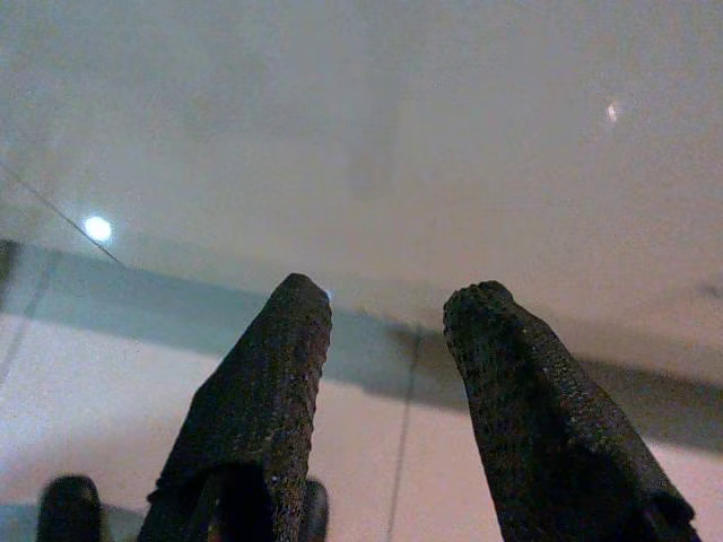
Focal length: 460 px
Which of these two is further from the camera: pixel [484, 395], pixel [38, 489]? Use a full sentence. Of pixel [484, 395] and pixel [38, 489], the one sitting further away is pixel [38, 489].
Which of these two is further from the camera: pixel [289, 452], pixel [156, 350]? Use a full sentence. Of pixel [289, 452] and pixel [156, 350], the one sitting further away is pixel [156, 350].
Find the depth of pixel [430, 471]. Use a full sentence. In camera coordinates, pixel [430, 471] has a depth of 62.5 cm.
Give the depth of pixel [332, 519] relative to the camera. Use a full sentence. The distance from the camera to pixel [332, 519] comes out to 59.9 cm.
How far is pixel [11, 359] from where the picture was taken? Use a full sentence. Pixel [11, 359] appears at a camera distance of 64.3 cm.
